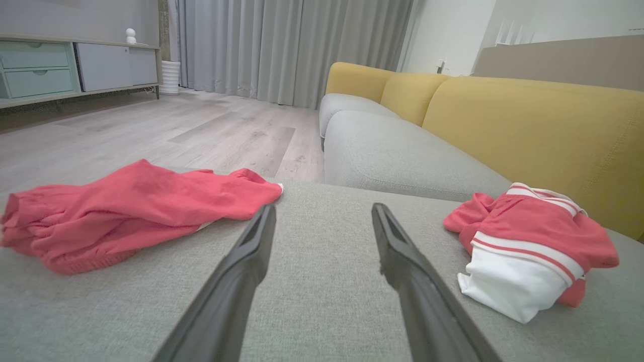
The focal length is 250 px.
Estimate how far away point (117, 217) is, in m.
0.205
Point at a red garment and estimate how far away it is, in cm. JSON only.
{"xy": [81, 227], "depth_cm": 18.8}
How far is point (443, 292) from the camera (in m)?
0.066
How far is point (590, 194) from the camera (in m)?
0.616
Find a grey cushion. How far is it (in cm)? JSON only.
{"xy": [385, 156], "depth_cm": 73.6}
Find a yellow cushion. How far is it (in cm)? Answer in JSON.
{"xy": [553, 133], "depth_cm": 71.3}
